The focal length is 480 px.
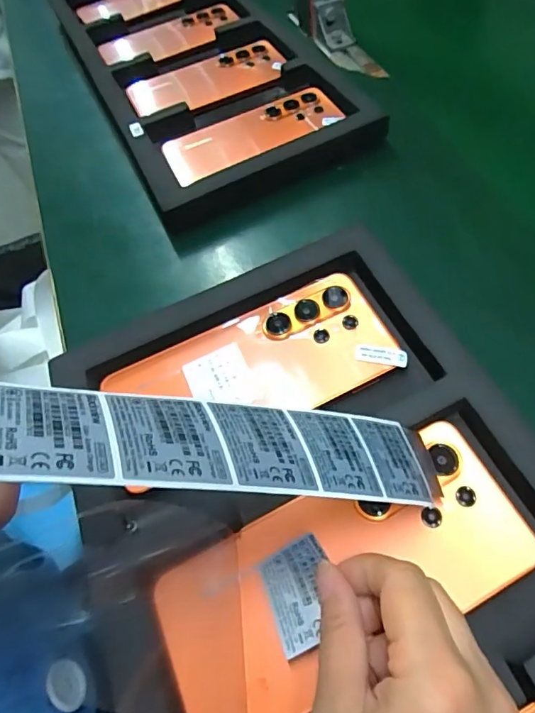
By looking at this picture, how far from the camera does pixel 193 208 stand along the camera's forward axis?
398 mm

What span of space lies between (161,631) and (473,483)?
6.44 inches

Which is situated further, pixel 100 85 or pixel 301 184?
pixel 100 85

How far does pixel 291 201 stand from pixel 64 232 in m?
0.212

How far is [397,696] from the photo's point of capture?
157 mm

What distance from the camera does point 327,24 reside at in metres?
0.528

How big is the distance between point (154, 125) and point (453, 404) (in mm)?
383

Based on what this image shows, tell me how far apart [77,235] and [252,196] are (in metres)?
0.163

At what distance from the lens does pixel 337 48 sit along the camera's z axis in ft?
1.736

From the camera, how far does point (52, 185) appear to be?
0.474 m

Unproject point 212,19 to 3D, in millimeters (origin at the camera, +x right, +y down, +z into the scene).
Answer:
(-67, -409, 547)

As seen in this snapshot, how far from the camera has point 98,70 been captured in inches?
19.68

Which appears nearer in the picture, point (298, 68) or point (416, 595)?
point (416, 595)

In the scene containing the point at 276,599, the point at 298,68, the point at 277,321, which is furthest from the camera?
the point at 298,68

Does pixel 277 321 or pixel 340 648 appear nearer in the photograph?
pixel 340 648

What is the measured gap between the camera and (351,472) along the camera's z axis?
0.640 ft

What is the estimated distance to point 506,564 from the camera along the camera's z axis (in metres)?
0.223

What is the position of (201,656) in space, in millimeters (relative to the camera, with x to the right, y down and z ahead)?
(-28, 132, 230)

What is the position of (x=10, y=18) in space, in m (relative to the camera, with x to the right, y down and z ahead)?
(-0.467, -0.618, 0.845)

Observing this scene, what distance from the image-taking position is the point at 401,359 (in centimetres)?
27.8

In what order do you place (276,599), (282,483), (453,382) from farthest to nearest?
(453,382), (276,599), (282,483)

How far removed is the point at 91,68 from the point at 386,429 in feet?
1.659

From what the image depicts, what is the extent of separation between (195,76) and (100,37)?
15.0cm
